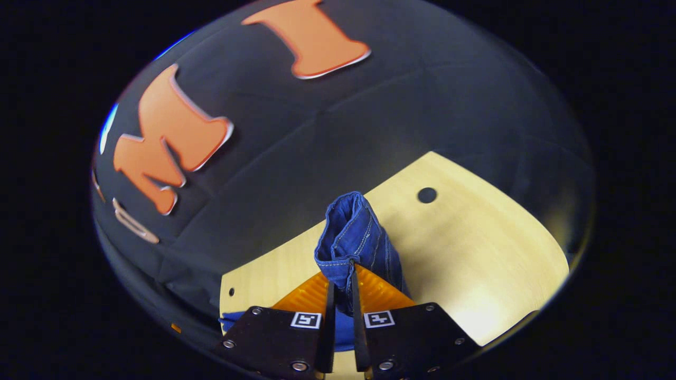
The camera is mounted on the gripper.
closest between the point at <355, 257> and the point at <353, 138>	the point at <355, 257>
the jeans located at <351, 235>–the point at <355, 257> distance	23 mm
3D distance between the point at <446, 244> and the point at <409, 200>	156 mm
